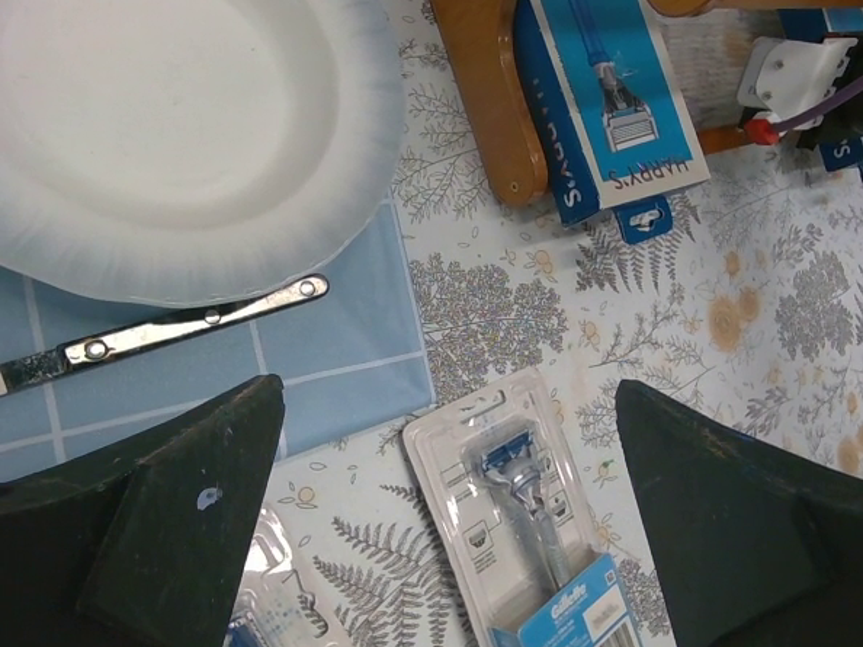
Which side of the gripper jaws is the blue card located at (610, 99) on in the image, right or left?

right

Is the gripper horizontally offset to the right of the wooden leg located at (487, 70)?

no

